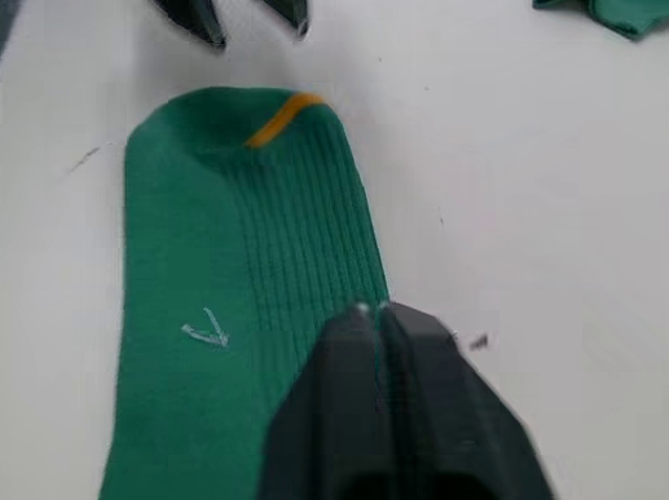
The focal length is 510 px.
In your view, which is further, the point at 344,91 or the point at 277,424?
the point at 344,91

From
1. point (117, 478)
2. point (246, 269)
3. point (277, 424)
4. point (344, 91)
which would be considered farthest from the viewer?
point (344, 91)

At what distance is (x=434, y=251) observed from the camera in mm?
168

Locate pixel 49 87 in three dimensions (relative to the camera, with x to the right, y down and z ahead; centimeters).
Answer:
(-12.0, -6.9, 21.4)

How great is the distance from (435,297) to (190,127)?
0.107 meters

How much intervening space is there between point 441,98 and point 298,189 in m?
0.086

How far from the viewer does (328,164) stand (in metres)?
0.177

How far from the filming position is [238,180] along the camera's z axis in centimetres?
17.5

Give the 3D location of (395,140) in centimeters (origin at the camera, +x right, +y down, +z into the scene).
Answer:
(2.4, -4.3, 20.0)

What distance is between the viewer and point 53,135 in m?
0.196

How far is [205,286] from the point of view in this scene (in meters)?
0.149

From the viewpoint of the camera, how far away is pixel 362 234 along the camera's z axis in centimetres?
16.2

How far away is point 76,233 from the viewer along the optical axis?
0.544ft

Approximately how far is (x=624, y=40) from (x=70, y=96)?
0.870 feet

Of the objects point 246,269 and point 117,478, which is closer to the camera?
point 117,478

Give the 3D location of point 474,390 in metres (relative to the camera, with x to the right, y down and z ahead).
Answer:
(0.019, 0.019, 0.068)

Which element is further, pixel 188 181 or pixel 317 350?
pixel 188 181

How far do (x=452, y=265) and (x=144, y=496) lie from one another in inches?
4.30

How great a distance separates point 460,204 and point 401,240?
0.091ft

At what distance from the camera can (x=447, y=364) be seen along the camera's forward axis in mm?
72

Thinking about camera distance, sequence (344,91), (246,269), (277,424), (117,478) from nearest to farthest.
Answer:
(277,424)
(117,478)
(246,269)
(344,91)

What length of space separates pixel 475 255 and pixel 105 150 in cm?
14.1

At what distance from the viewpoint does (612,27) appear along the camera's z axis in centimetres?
26.4
